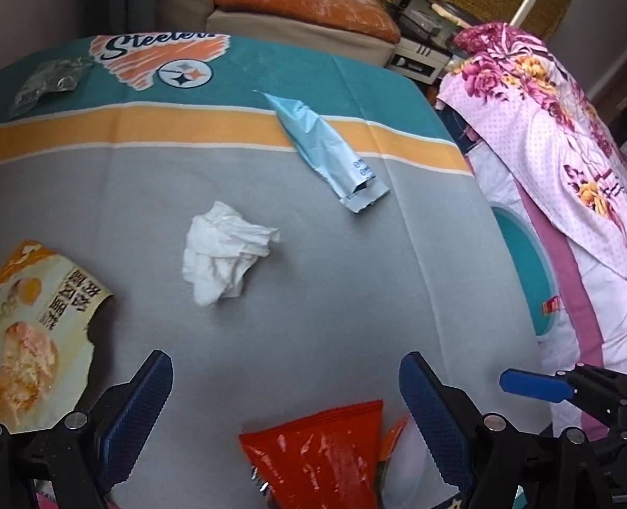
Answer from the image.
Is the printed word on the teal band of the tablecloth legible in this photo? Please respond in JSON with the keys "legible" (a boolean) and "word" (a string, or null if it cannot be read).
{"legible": true, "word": "Steelers"}

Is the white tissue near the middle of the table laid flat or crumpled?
The white tissue is crumpled.

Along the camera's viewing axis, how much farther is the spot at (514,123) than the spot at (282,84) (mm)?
240 mm

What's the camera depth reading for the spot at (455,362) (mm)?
232 mm

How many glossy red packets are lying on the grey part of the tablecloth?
There is one glossy red packet on the grey part of the tablecloth.

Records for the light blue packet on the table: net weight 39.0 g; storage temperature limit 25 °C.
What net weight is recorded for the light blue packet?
The recorded net weight of the light blue packet is 39.0 g.

